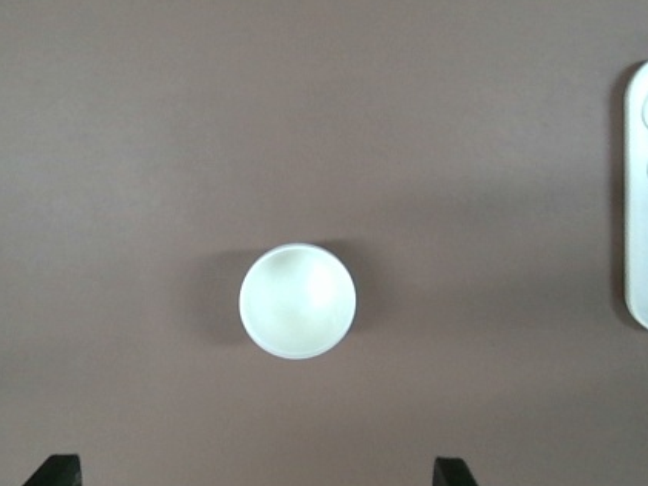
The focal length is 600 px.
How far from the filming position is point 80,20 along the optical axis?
0.45 metres

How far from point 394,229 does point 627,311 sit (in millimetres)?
208

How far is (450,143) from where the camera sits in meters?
0.48

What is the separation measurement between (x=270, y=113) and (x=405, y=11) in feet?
0.43

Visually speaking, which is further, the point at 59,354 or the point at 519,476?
the point at 519,476

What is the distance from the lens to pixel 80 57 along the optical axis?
0.45 meters

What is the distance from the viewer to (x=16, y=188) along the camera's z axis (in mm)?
457

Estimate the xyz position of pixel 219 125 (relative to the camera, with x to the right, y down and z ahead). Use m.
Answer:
(-0.082, -0.092, 0.466)

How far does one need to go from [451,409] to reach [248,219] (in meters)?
0.23

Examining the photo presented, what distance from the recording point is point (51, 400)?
1.552ft

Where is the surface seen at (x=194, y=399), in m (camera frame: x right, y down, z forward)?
(-0.107, 0.129, 0.483)

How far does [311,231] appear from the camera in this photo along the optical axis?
479mm

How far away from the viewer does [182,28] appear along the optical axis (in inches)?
18.04

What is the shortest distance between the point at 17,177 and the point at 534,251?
41.8 centimetres

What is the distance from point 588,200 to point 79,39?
16.65 inches

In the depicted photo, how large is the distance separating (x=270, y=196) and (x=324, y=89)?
9.3 cm

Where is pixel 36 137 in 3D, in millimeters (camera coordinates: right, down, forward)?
(-225, -82, 456)

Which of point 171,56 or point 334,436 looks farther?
point 334,436

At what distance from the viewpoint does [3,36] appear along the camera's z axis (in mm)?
448

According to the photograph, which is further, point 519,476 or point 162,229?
point 519,476

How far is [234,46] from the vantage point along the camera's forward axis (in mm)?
463
